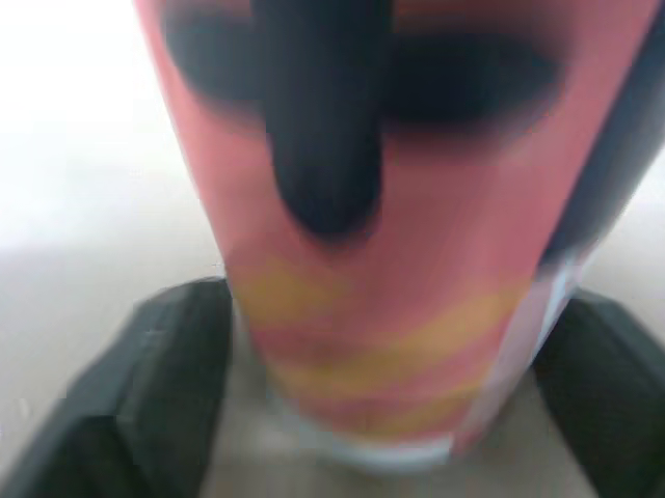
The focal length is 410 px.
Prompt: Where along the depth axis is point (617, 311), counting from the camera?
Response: Roughly 68 mm.

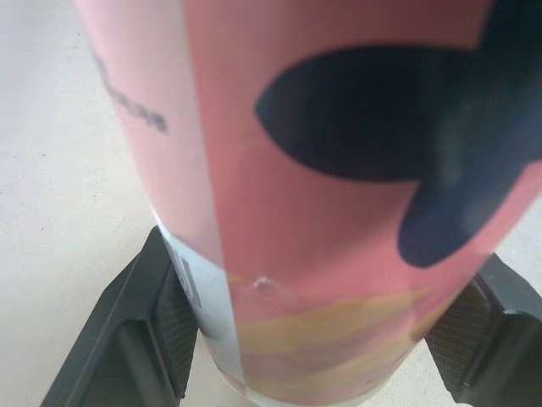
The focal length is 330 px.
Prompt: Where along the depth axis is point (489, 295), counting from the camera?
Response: Roughly 59 mm.

